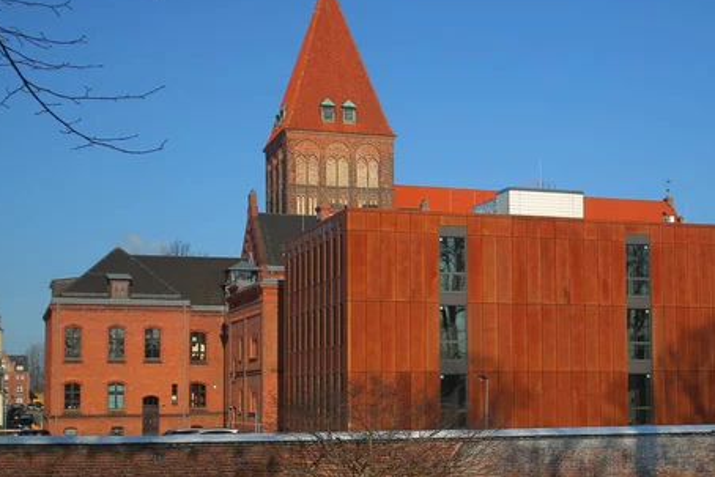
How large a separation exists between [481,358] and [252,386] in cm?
1942

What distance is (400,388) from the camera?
122 ft

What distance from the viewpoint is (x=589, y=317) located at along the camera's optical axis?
131ft

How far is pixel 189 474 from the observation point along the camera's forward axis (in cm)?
2392

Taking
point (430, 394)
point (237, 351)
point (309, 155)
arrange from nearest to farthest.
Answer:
point (430, 394)
point (237, 351)
point (309, 155)

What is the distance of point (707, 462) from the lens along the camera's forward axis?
27.0m

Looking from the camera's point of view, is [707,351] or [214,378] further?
[214,378]

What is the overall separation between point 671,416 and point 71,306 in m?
32.0

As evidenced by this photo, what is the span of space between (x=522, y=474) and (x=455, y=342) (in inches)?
515

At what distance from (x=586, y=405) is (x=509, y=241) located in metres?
6.21

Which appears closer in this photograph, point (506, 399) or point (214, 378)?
point (506, 399)

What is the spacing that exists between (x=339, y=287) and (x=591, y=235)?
9.10m

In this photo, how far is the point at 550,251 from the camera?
39.8 meters

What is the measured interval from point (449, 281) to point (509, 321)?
249 cm

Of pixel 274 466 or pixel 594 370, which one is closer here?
pixel 274 466

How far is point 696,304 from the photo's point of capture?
136 feet

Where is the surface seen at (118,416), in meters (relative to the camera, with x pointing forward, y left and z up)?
(58.86, 12.31, -9.18)

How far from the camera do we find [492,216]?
39.3 metres

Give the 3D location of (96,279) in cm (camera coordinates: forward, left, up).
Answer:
(6060, 1384, -217)

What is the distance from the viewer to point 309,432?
2387cm

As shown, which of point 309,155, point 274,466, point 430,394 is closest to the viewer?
point 274,466

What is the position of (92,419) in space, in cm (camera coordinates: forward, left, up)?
(5830, 1356, -925)

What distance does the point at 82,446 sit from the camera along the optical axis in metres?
23.6
